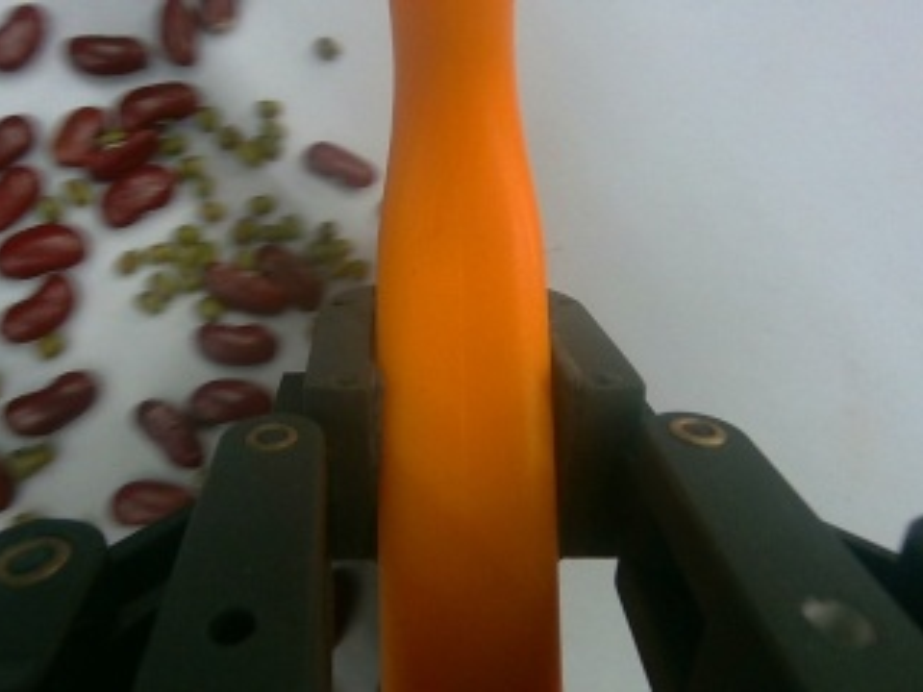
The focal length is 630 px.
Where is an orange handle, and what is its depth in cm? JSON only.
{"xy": [462, 321], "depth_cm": 6.8}
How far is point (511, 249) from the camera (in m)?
0.07
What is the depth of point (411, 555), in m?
0.07
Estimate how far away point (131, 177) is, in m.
0.12
